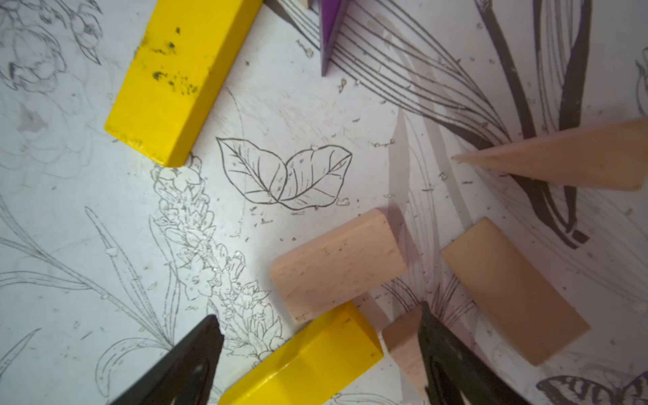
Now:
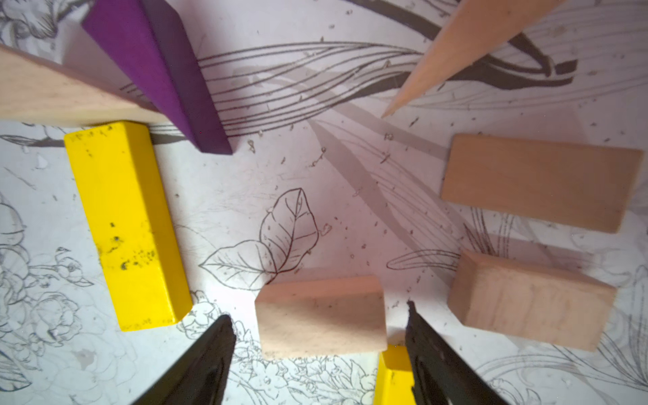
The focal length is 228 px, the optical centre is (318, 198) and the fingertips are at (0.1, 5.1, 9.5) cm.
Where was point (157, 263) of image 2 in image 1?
[191, 101]
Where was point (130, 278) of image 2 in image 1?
[153, 91]
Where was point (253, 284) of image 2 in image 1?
[251, 193]
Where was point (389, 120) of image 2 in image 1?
[453, 165]
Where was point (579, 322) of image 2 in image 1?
out of view
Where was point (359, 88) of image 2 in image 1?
[453, 123]
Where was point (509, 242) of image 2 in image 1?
[457, 321]
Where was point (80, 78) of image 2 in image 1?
out of view
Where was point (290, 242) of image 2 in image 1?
[308, 187]
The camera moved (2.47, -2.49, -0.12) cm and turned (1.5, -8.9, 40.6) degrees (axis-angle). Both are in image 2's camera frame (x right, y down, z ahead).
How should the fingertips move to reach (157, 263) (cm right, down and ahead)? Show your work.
Same point in image 1: (191, 101)
Lens distortion: small, but non-square pixels can throw off triangulation
Depth by eye ≈ 10.5 cm
Right of the camera ≈ -7.4 cm
Down from the camera ≈ 2.8 cm
From the fingertips = (right, down, depth) − fingertips = (-7.4, 2.8, 10.5) − (0.1, 5.1, 9.5) = (-7.5, -2.3, 1.0) cm
Between the fingers? no
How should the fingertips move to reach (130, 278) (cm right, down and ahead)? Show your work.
Same point in image 1: (153, 91)
Lens distortion: small, but non-square pixels can throw off triangulation
Depth by eye ≈ 10.7 cm
Right of the camera ≈ -8.8 cm
Down from the camera ≈ 3.5 cm
From the fingertips = (right, down, depth) − fingertips = (-8.8, 3.5, 10.7) − (0.1, 5.1, 9.5) = (-8.9, -1.6, 1.2) cm
Between the fingers? no
